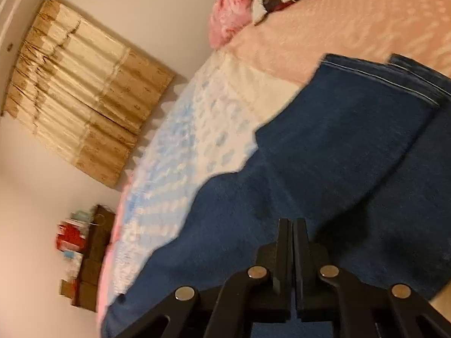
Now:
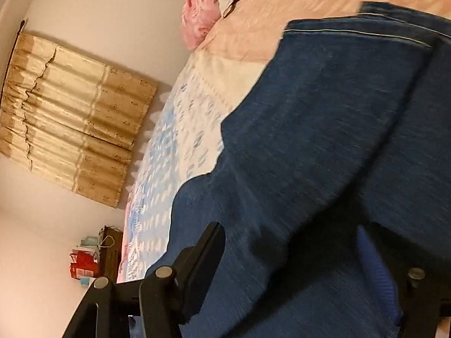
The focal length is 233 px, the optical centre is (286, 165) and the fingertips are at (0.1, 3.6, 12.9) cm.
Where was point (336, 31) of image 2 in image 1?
[367, 74]
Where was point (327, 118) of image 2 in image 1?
[353, 147]
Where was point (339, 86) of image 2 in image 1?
[365, 122]
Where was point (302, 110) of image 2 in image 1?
[333, 136]
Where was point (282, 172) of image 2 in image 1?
[315, 183]
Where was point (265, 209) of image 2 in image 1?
[302, 210]
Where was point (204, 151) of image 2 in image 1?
[228, 151]
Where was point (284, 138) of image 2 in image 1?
[318, 156]
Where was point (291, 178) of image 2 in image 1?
[322, 188]
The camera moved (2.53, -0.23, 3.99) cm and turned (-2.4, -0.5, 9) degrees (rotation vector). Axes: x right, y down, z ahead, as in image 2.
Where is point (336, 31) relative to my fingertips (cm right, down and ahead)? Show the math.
Same point in image 1: (367, 74)
Lens distortion: too large to triangulate
Depth by eye ≈ 15.2 cm
Right of the camera ≈ 3.7 cm
Down from the camera ≈ -10.1 cm
From the fingertips = (right, down, depth) - fingertips = (3.7, -10.1, 15.2) - (0.1, 3.6, 12.9) = (3.6, -13.7, 2.3) cm
Between the fingers? no
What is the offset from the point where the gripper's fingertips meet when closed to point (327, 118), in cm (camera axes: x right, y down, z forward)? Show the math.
Same point in image 1: (353, 147)
Lens distortion: small
Corrected for the turn = (353, 147) rotated by (2.4, 0.5, -9) degrees = (351, 127)
Shift in x = 351 - 327 = 24 px
Pixels from centre = 351 - 286 = 65 px
Depth = (focal length × move right - pixels from centre × move ahead) / shift = (233 × 2.53 - 65 × 3.99) / 24 = (589.49 - 259.35) / 24 = 330.14 / 24 = 13.8 cm
Right of the camera = (x - centre x) × depth / focal length = (327 - 286) × 13.8 / 233 = 2.4 cm
Down from the camera = (y - centre y) × depth / focal length = (118 - 165) × 13.8 / 233 = -2.8 cm
From the fingertips = (right, down, depth) - fingertips = (2.4, -2.8, 13.8) - (0.1, 3.6, 12.9) = (2.3, -6.4, 0.9) cm
Between the fingers? no
